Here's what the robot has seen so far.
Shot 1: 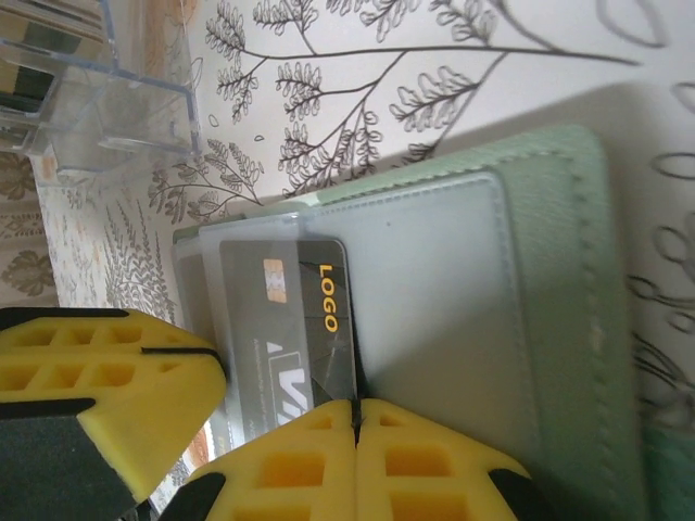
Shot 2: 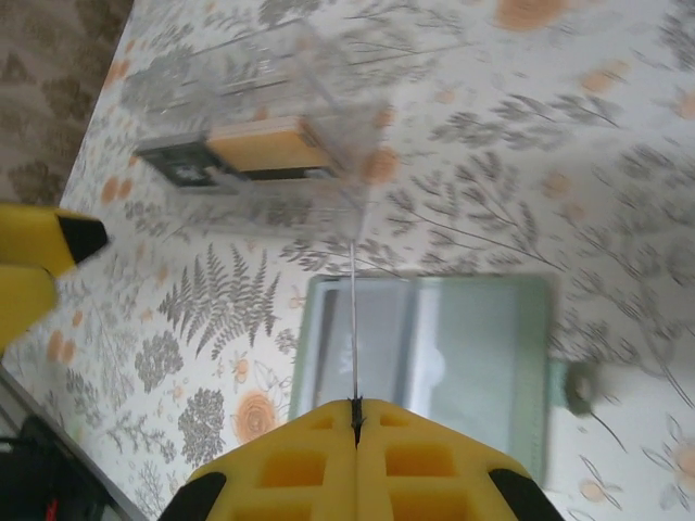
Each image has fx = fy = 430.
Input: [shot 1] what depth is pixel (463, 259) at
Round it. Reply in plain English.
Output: Pixel (463, 259) sits 3 in from the camera.
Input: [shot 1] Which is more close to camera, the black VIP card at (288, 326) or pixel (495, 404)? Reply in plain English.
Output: In the depth comparison of the black VIP card at (288, 326) and pixel (495, 404), the closer one is pixel (495, 404).
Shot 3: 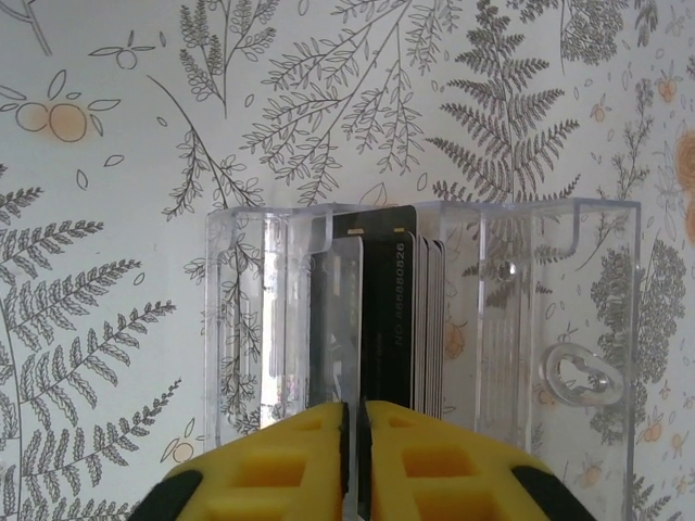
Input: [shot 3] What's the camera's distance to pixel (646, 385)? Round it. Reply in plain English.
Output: Pixel (646, 385) appears at a camera distance of 11 in.
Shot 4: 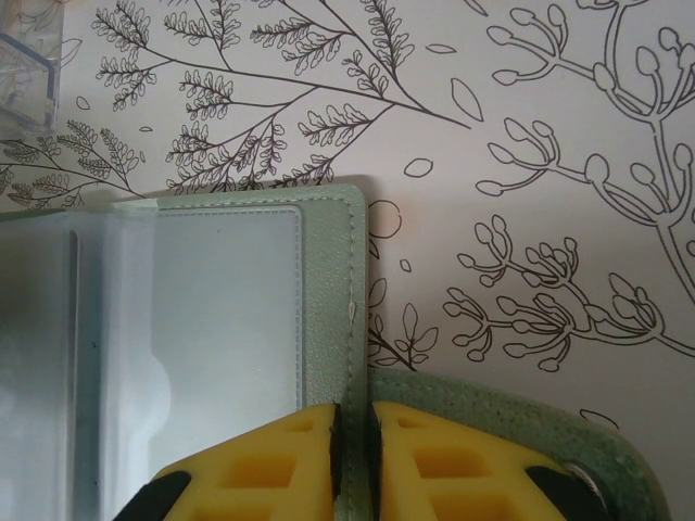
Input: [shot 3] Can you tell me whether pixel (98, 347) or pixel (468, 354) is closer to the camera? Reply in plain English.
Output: For pixel (98, 347) versus pixel (468, 354), closer to the camera is pixel (98, 347).
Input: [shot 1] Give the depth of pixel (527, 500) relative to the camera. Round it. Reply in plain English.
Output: Pixel (527, 500) appears at a camera distance of 2 in.
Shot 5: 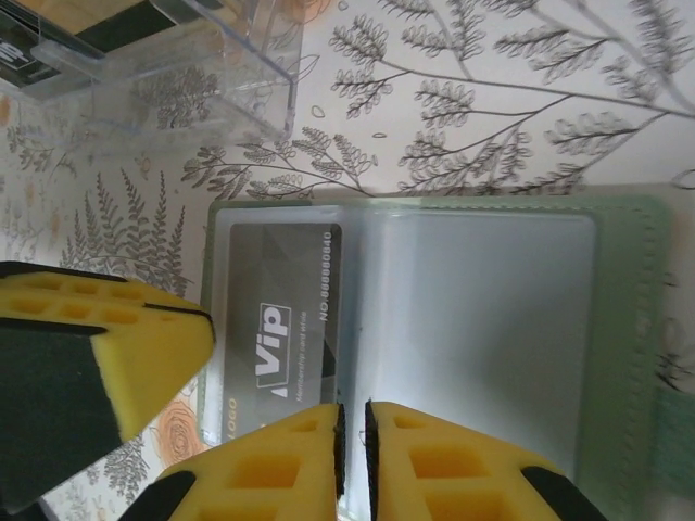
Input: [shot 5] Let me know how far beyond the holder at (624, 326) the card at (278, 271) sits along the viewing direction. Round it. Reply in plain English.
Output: The depth of the card at (278, 271) exceeds that of the holder at (624, 326) by 2 in.
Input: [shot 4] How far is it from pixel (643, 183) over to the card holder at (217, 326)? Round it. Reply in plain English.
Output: The estimated distance from the card holder at (217, 326) to pixel (643, 183) is 4 in.
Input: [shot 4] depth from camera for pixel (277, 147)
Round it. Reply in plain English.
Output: Looking through the camera, pixel (277, 147) is about 4 in away.
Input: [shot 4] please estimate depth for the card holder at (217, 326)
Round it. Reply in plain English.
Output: In camera coordinates, the card holder at (217, 326) has a depth of 4 in.
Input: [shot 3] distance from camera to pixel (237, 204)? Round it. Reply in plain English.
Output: The camera is separated from pixel (237, 204) by 7 in.
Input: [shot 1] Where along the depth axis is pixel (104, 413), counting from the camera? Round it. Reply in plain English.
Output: The distance between the camera and pixel (104, 413) comes out to 4 in.
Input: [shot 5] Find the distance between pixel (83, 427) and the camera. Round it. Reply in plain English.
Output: The camera is separated from pixel (83, 427) by 5 in.
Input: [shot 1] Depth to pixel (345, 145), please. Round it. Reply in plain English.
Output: The camera is separated from pixel (345, 145) by 4 in.
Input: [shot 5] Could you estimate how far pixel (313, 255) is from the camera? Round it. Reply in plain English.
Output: The image puts pixel (313, 255) at a depth of 5 in.
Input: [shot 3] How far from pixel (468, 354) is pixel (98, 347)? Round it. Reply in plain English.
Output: Pixel (468, 354) lies at a distance from pixel (98, 347) of about 6 in.
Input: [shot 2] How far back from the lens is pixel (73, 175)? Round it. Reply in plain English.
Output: Pixel (73, 175) lies at roughly 24 in from the camera.
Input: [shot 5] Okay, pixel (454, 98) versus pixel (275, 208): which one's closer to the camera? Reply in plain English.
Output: Measured from the camera, the closer of pixel (454, 98) and pixel (275, 208) is pixel (454, 98).
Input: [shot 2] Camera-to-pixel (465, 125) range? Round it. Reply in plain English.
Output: The distance between the camera and pixel (465, 125) comes out to 11 in.
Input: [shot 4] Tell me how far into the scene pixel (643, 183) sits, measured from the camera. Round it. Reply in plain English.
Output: The distance from the camera to pixel (643, 183) is 3 in.
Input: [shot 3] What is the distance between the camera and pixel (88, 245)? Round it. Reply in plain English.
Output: As far as I can tell, pixel (88, 245) is 6 in from the camera.
